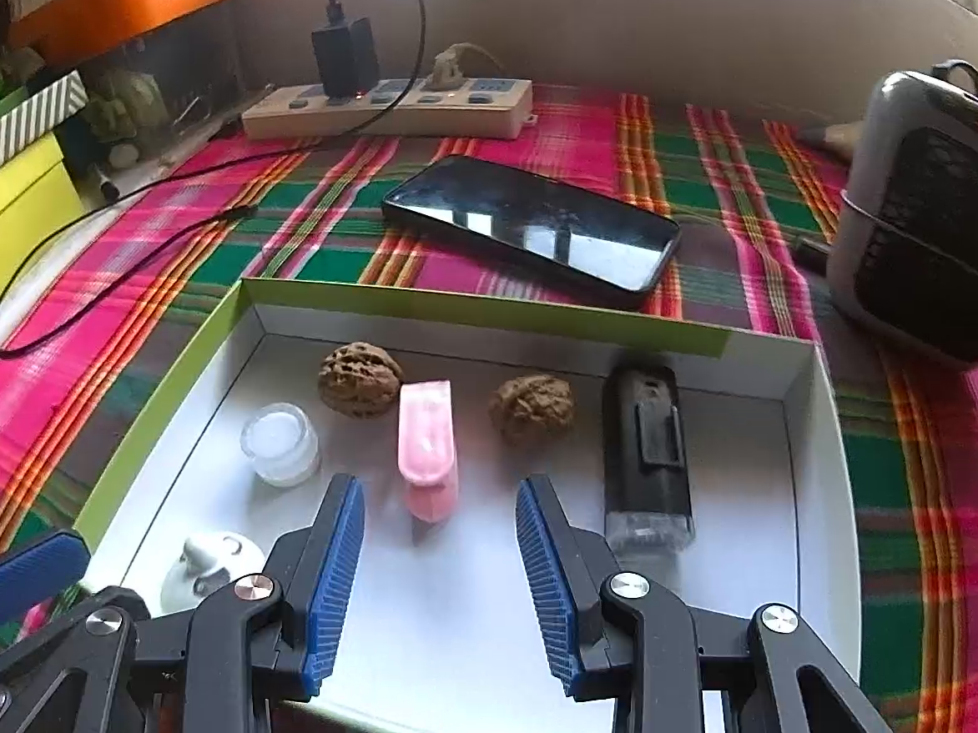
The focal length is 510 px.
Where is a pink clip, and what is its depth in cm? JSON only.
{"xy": [428, 459], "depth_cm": 15.5}
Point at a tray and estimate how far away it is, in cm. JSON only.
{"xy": [819, 468], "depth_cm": 13.5}
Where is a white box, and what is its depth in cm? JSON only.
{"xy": [819, 509], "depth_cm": 12.9}
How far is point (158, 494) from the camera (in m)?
0.175
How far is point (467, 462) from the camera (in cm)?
18.0
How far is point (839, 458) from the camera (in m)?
0.122
